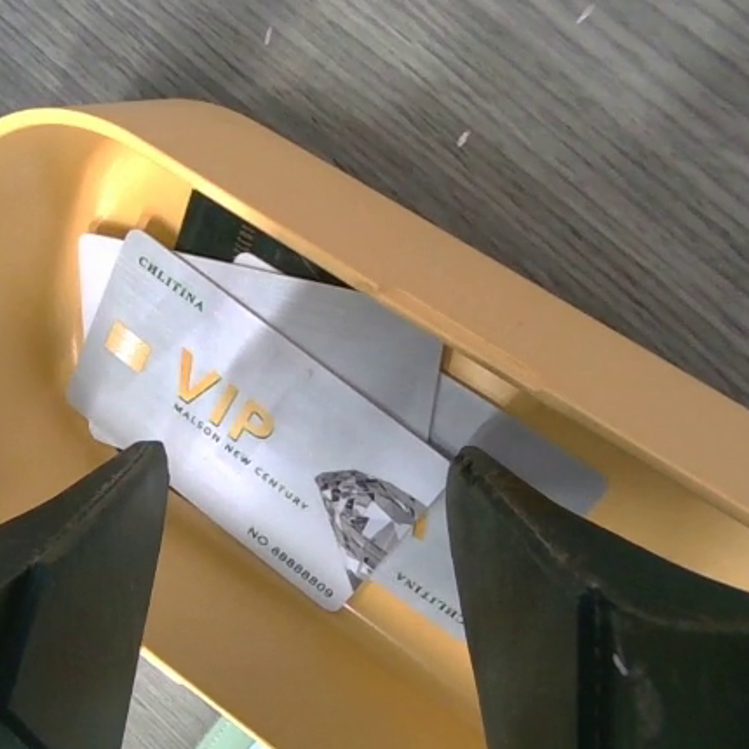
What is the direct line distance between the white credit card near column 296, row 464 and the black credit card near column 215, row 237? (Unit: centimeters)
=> They're about 5.1 cm apart.
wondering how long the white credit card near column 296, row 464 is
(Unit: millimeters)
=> Best guess, 85 mm.
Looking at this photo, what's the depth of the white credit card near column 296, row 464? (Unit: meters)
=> The camera is 0.164 m from the white credit card near column 296, row 464.
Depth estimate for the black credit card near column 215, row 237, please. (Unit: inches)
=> About 6.0 in from the camera.
